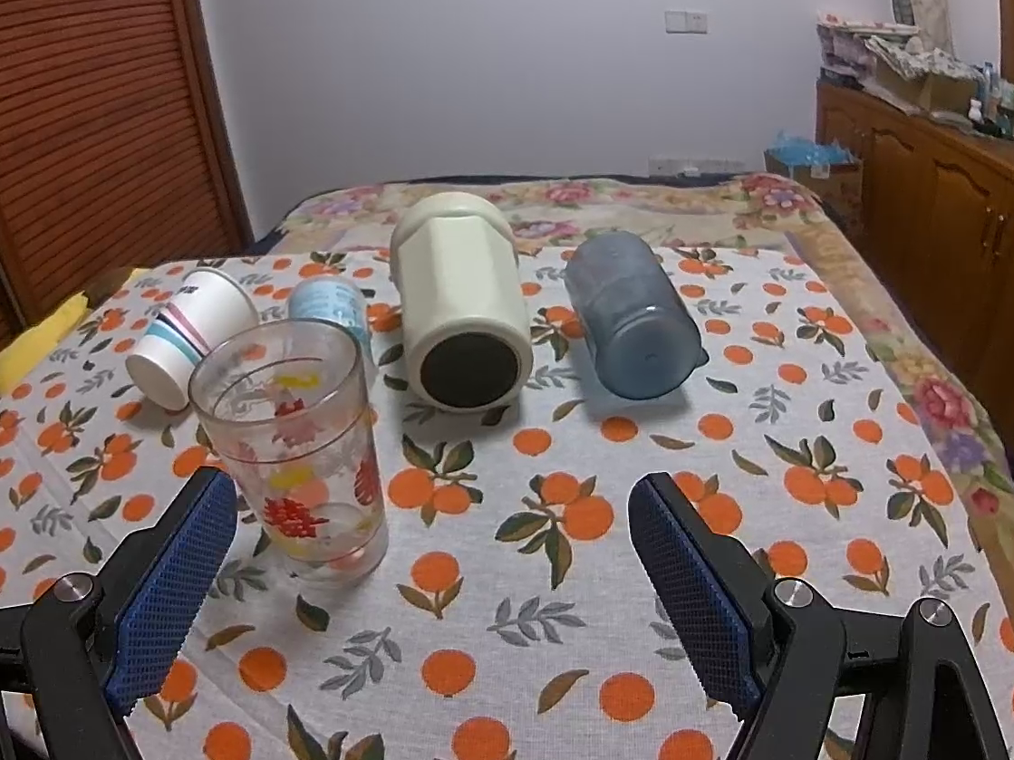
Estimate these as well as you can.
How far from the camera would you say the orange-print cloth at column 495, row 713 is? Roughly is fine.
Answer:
167 mm
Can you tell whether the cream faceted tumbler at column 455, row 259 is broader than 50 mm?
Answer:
yes
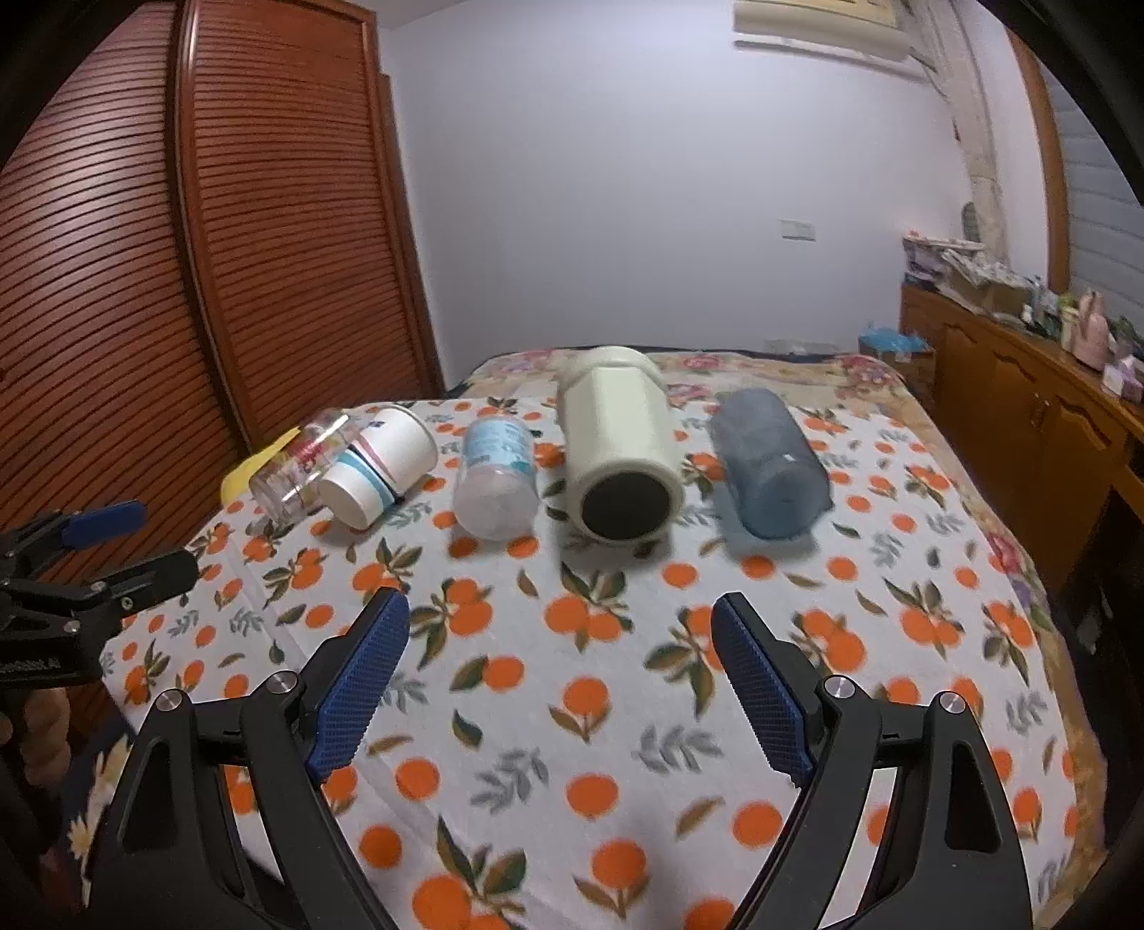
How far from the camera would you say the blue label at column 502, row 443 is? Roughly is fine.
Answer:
290 mm
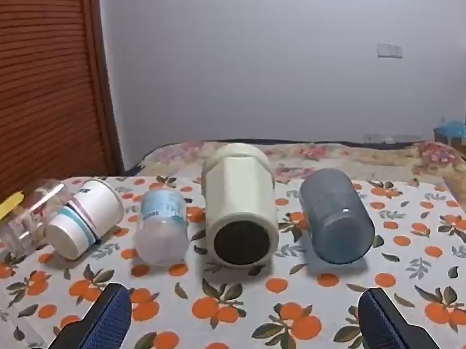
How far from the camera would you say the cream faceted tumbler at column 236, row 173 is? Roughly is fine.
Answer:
354 mm
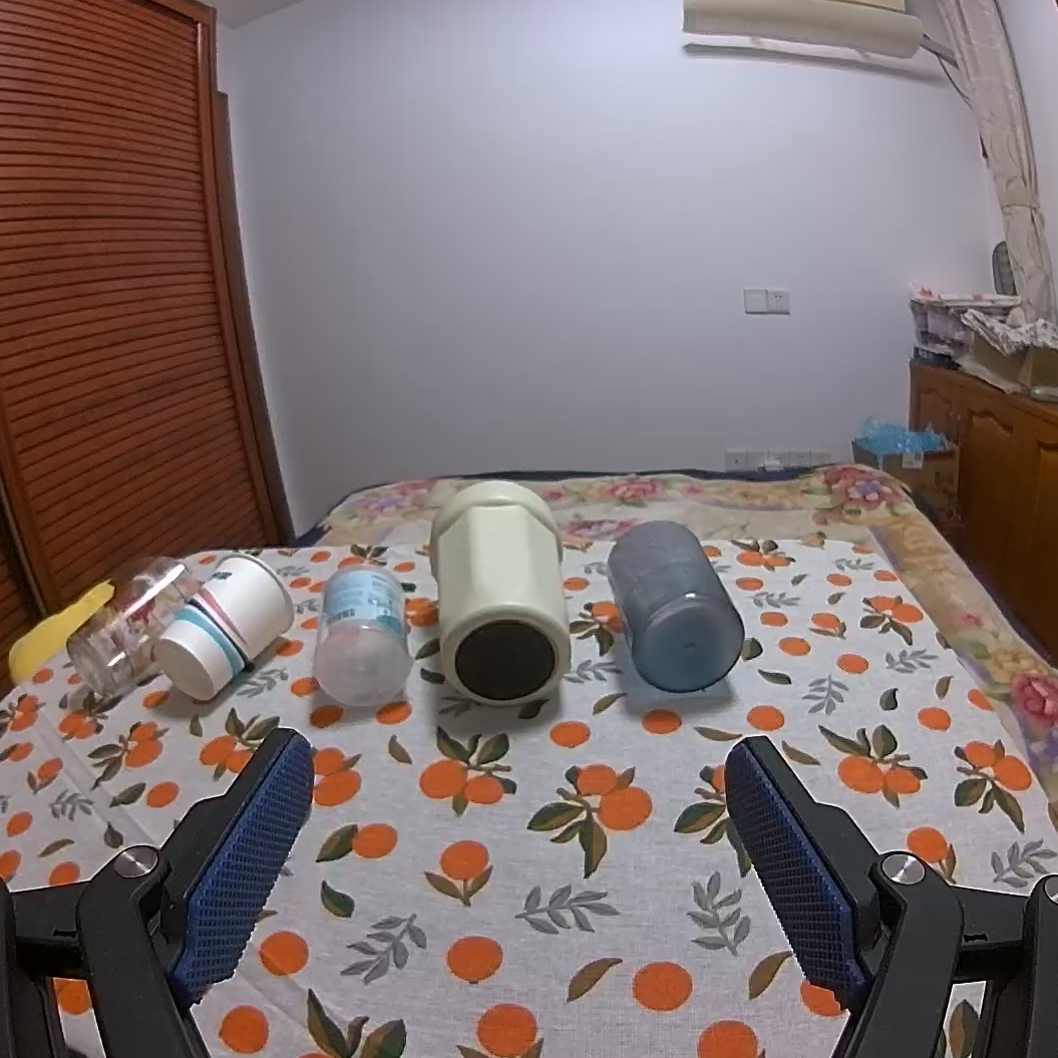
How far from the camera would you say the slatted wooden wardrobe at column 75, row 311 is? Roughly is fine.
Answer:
775 mm
